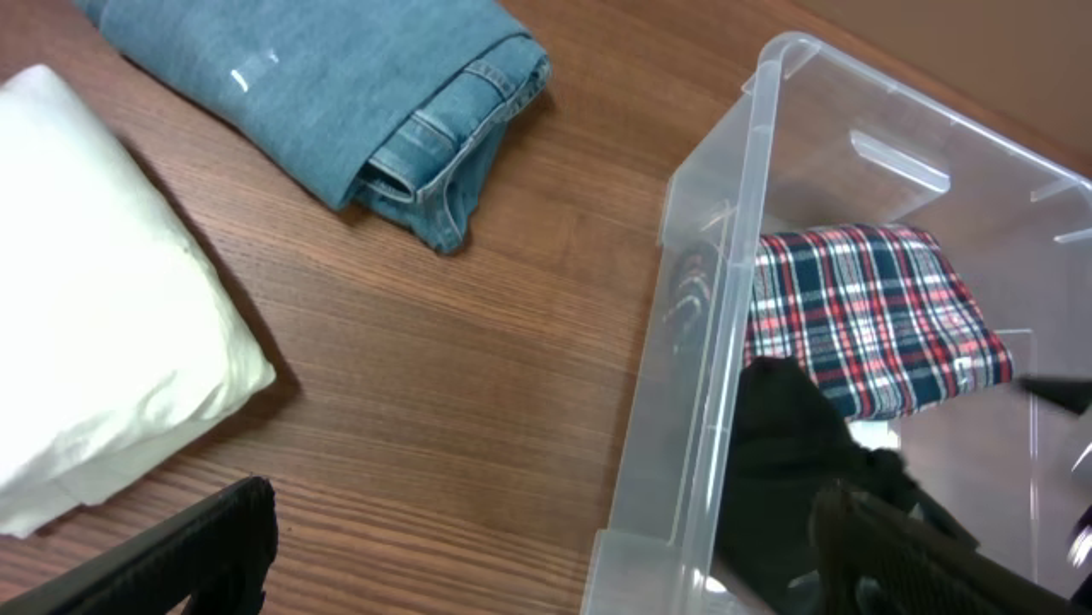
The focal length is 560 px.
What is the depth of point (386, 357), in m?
0.34
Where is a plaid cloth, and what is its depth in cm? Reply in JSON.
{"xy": [862, 304], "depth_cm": 37.0}
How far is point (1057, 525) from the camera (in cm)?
33.7
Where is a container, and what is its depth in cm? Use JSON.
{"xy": [836, 147], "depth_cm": 34.9}
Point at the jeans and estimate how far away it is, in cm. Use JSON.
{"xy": [372, 87], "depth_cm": 32.2}
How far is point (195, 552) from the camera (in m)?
0.07
